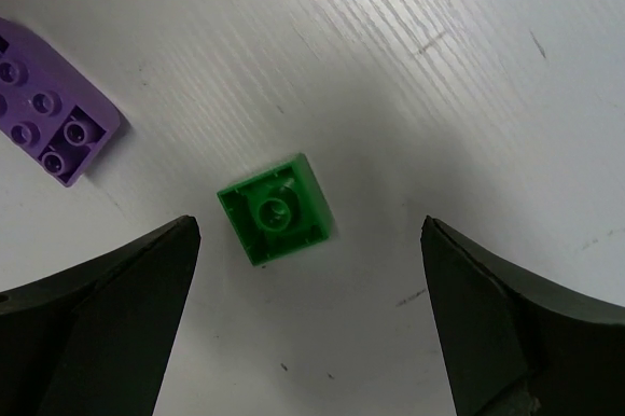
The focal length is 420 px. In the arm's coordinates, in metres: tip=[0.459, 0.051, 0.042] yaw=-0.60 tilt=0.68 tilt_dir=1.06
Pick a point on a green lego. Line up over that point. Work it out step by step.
Green lego: pixel (277, 210)
Spot straight below the gripper: (311, 219)
Gap right in the image: about -0.012 m
Gap up in the image: about 0.004 m
Image right, in the arm's axes = (cos(yaw), sin(yaw)) = (cos(-0.60), sin(-0.60)) = (0.825, -0.565)
Image up, in the arm's axes = (-sin(yaw), cos(yaw)) = (0.565, 0.825)
Move = gap right * image right + gap up * image up = -0.012 * (0.825, -0.565) + 0.004 * (0.565, 0.825) = (-0.008, 0.010) m
Target = tip + move = (0.459, 0.051) + (-0.008, 0.010) = (0.451, 0.061) m
Distance to move = sqrt((-0.008)^2 + 0.010^2) = 0.013 m
Lined up before moving (within 0.02 m)? 0.013 < 0.02, so yes
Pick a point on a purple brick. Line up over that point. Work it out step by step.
Purple brick: pixel (38, 98)
Spot straight below the gripper: (311, 219)
Gap right in the image: about -0.100 m
Gap up in the image: about 0.044 m
Image right, in the arm's axes = (cos(yaw), sin(yaw)) = (cos(-0.60), sin(-0.60)) = (0.825, -0.565)
Image up, in the arm's axes = (-sin(yaw), cos(yaw)) = (0.565, 0.825)
Move = gap right * image right + gap up * image up = -0.100 * (0.825, -0.565) + 0.044 * (0.565, 0.825) = (-0.058, 0.093) m
Target = tip + move = (0.459, 0.051) + (-0.058, 0.093) = (0.401, 0.144) m
Distance to move = sqrt((-0.058)^2 + 0.093^2) = 0.110 m
Lined up before moving (within 0.02 m)? 0.110 >= 0.02, so no
